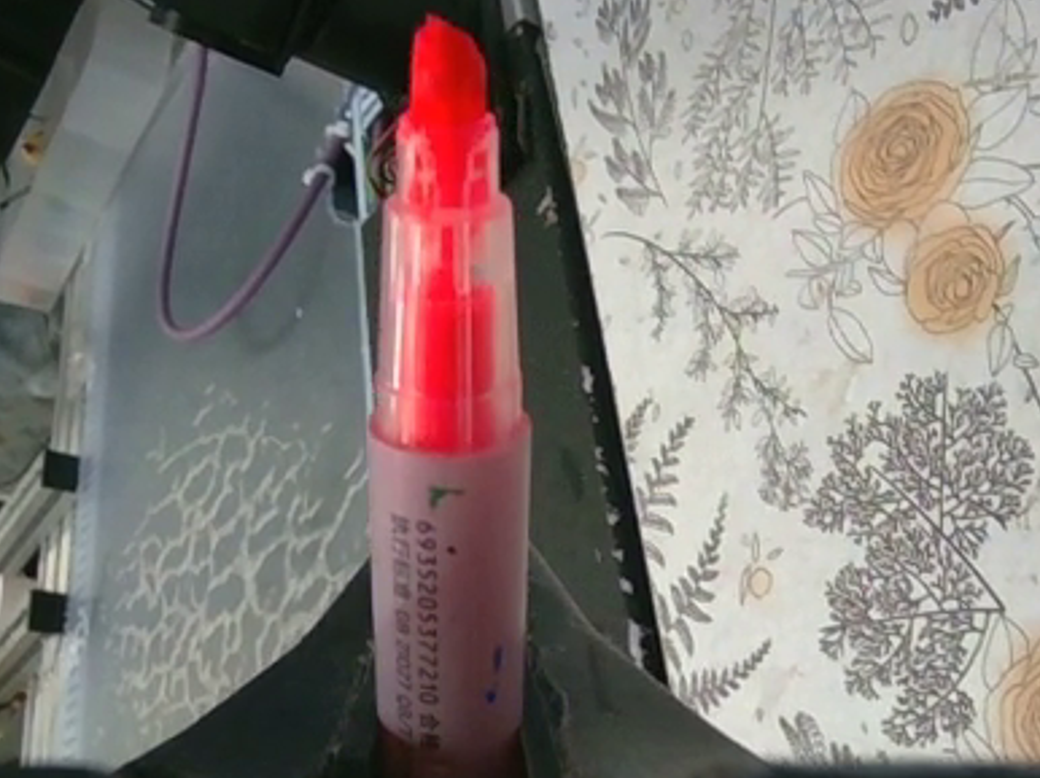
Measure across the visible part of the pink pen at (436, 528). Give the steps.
Physical span ≈ 1.1 cm
Edges: (370, 528), (526, 528)
Span in pixels = 526 - 370 = 156 px
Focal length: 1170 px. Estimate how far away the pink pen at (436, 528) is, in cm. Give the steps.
Depth = focal length * physical span / span in pixels = 1170 * 1.1 / 156 = 8.2 cm
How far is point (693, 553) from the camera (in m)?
0.33
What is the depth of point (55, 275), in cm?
100.7
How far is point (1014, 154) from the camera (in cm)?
27.2
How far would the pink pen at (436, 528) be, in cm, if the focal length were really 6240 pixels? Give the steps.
Depth = focal length * physical span / span in pixels = 6240 * 1.1 / 156 = 44.0 cm
